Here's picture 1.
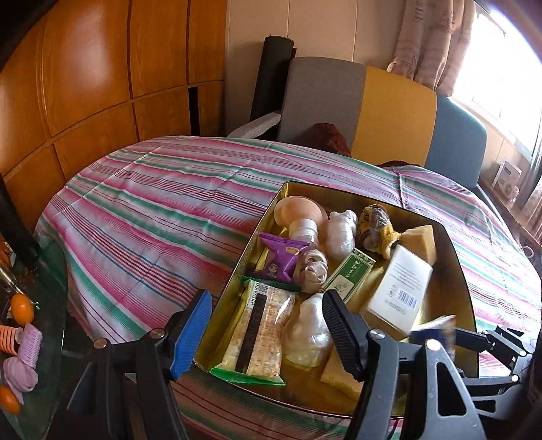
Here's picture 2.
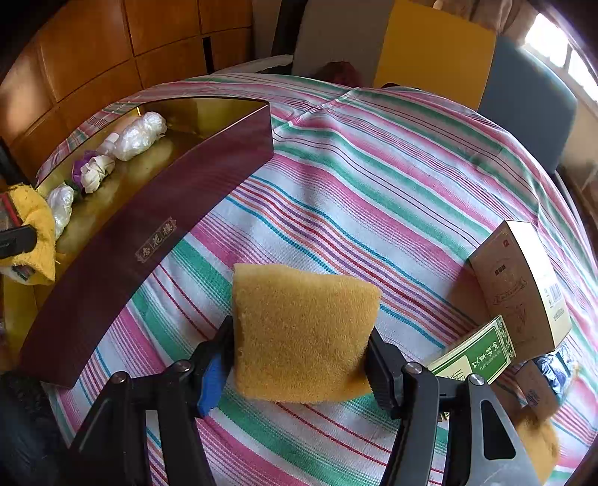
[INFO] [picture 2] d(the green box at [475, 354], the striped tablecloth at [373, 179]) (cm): 16.0
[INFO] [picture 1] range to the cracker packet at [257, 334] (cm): 16.0
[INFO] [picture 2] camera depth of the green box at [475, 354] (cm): 8.5
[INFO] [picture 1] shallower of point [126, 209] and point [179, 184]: point [126, 209]
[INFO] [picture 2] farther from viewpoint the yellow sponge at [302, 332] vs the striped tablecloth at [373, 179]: striped tablecloth
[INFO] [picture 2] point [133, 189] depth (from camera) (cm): 18.6
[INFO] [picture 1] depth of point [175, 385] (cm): 14.3
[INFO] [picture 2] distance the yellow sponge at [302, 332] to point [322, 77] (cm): 91.1
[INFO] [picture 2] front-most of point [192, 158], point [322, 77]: point [192, 158]
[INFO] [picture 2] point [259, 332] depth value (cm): 8.3
